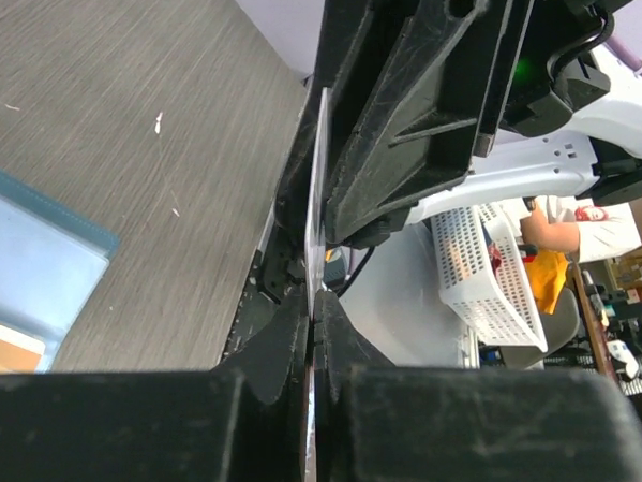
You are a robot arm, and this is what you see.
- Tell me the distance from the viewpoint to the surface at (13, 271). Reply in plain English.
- 0.267 metres or so.
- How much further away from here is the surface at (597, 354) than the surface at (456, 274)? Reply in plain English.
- It's 1.844 metres farther away.
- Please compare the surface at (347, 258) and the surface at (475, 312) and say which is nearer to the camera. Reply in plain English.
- The closer one is the surface at (347, 258).
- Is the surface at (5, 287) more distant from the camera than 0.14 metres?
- Yes
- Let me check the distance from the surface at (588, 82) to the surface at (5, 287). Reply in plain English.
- Roughly 0.372 metres in a straight line.
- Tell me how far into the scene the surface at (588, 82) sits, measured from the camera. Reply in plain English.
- That's 0.284 metres.
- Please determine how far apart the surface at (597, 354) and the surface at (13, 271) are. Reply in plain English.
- Roughly 3.034 metres in a straight line.
